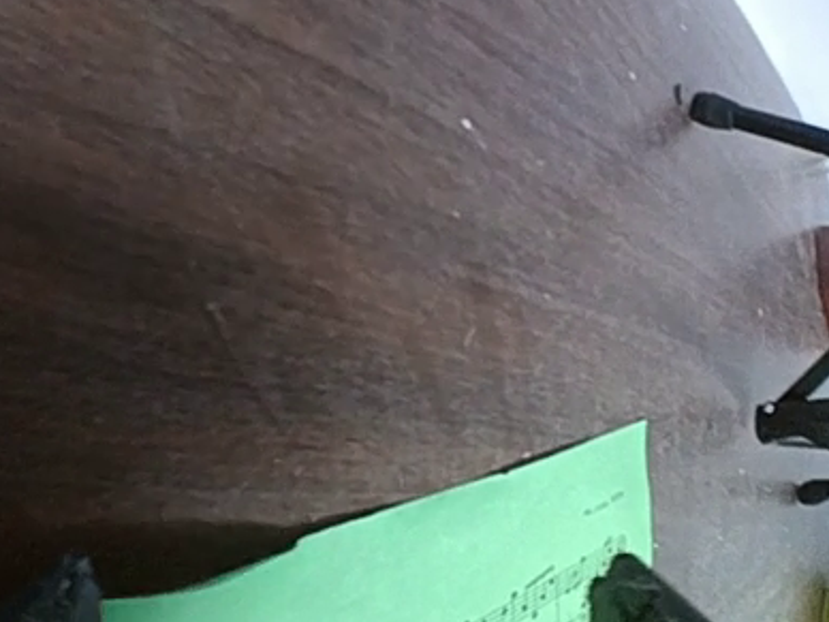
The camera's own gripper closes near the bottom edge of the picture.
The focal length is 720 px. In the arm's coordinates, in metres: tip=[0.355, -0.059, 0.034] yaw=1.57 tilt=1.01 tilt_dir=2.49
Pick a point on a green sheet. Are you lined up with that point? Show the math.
Green sheet: pixel (436, 605)
Where the gripper would land, going straight down: (228, 572)
Offset right in the image ≈ 0.057 m
Offset up in the image ≈ -0.014 m
Image right, in the arm's axes = (cos(yaw), sin(yaw)) = (cos(1.57), sin(1.57)) = (0.001, 1.000)
Image up, in the arm's axes = (-sin(yaw), cos(yaw)) = (-1.000, 0.001)
Move = offset right · image right + offset up · image up = 0.057 · (0.001, 1.000) + (-0.014) · (-1.000, 0.001) = (0.014, 0.057) m
New position = tip + move = (0.355, -0.059) + (0.014, 0.057) = (0.369, -0.002) m
Length of the move = √(0.014² + 0.057²) = 0.059 m
Lined up (within 0.02 m)? 0.059 ≥ 0.02, so no
